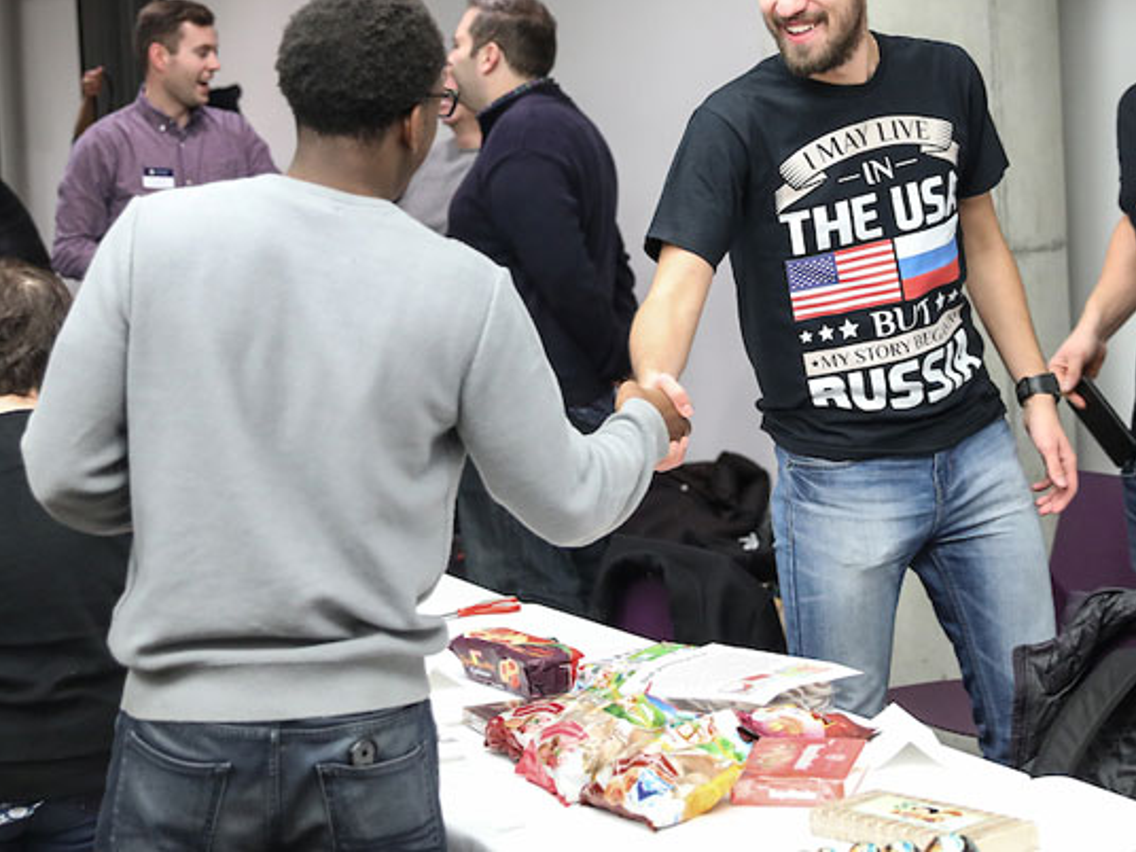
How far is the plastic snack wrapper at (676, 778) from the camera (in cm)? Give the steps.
Edge pixels: (591, 806), (730, 716)
Real size ≈ 18.3 cm
Size in pixels = √((730 - 591)² + (806 - 716)²) = 166 px
Focal length ≈ 1910 px
Distance = focal length × real size / size in pixels = 1910 × 18.3 / 166 = 210.6 cm
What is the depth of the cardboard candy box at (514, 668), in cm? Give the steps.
Edge pixels: (448, 646), (575, 678)
Real size ≈ 17.8 cm
Size in pixels = √((575 - 448)² + (678 - 646)²) = 131 px
Distance = focal length × real size / size in pixels = 1910 × 17.8 / 131 = 259.5 cm
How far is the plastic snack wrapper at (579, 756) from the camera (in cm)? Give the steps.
Edge pixels: (546, 791), (649, 700)
Real size ≈ 15.8 cm
Size in pixels = √((649 - 546)² + (791 - 700)²) = 137 px
Distance = focal length × real size / size in pixels = 1910 × 15.8 / 137 = 220.3 cm
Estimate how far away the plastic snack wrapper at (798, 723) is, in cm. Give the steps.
Edge pixels: (740, 729), (876, 730)
Real size ≈ 16.3 cm
Size in pixels = √((876 - 740)² + (730 - 729)²) = 136 px
Distance = focal length × real size / size in pixels = 1910 × 16.3 / 136 = 228.9 cm
